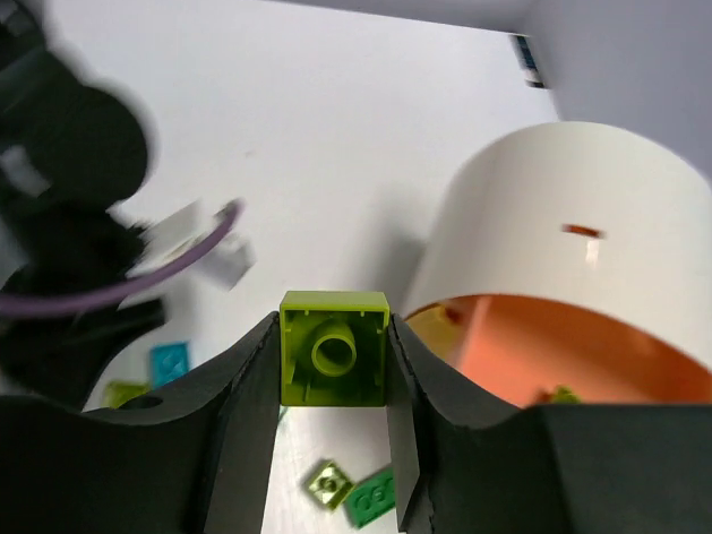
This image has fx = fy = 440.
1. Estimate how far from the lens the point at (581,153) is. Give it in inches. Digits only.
12.6
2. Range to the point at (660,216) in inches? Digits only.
11.7
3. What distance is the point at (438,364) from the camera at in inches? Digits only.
3.9
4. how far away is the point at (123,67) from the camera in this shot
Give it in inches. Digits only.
19.9
